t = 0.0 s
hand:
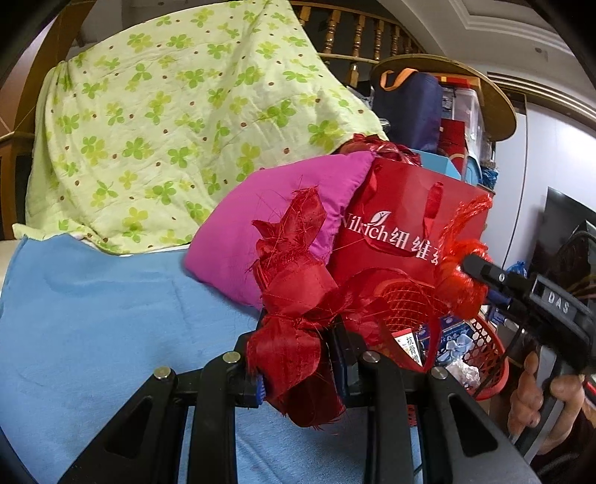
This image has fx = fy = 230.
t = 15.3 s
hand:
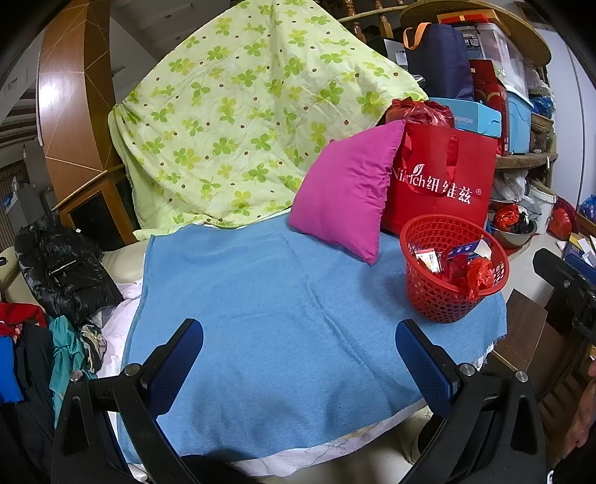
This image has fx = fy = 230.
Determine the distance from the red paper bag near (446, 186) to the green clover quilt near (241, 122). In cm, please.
96.1 cm
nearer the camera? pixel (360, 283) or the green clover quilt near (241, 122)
pixel (360, 283)
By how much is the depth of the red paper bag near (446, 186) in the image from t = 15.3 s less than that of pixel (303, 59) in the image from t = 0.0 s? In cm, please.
25.4 cm
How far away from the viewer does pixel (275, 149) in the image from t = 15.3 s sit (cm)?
105.2 cm
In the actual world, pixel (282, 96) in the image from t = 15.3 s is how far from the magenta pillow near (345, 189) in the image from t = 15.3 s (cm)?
67.7 cm
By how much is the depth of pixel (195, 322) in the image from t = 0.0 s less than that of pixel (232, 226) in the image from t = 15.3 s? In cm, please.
58.9 cm
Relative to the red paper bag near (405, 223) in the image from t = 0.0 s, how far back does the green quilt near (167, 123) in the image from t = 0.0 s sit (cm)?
31.2 cm
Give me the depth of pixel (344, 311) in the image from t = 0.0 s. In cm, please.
10.9 cm
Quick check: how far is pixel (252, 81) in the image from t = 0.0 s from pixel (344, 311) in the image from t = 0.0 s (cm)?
85.6 cm
